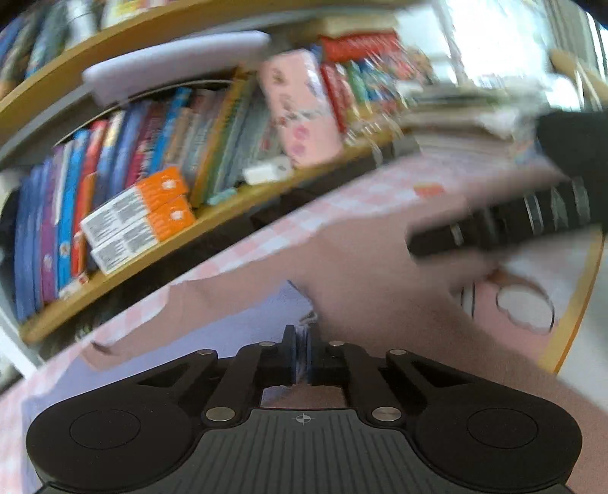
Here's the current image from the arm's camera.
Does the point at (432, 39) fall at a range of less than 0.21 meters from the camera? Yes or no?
no
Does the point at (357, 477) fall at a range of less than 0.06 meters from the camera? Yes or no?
yes
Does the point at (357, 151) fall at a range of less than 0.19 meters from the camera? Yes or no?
no
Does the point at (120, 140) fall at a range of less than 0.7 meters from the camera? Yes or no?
yes
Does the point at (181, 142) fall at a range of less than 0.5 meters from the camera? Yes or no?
yes
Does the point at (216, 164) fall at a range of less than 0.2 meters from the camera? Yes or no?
no
